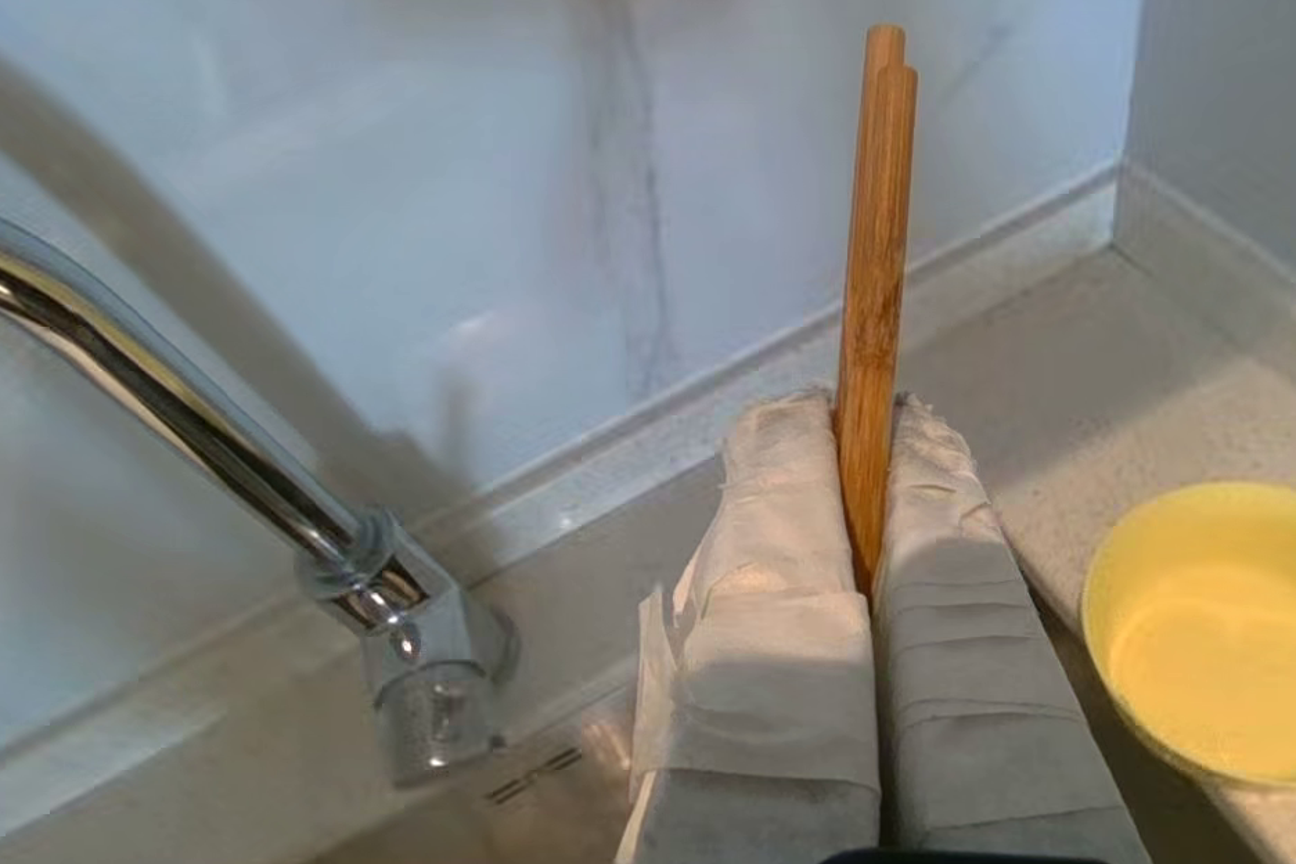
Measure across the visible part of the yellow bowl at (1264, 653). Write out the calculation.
True size ~ 11.6 cm
Endpoints: (1264, 483), (1264, 787)
Size in pixels = 787 - 483 = 304 px
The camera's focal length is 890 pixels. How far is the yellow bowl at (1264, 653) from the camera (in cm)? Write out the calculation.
Depth = focal length * true size / size in pixels = 890 * 11.6 / 304 = 34.0 cm
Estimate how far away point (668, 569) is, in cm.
45.0
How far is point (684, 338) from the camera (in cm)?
43.7
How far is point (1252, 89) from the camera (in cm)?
40.1
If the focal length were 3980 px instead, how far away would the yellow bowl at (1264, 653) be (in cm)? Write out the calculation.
Depth = focal length * true size / size in pixels = 3980 * 11.6 / 304 = 151.9 cm
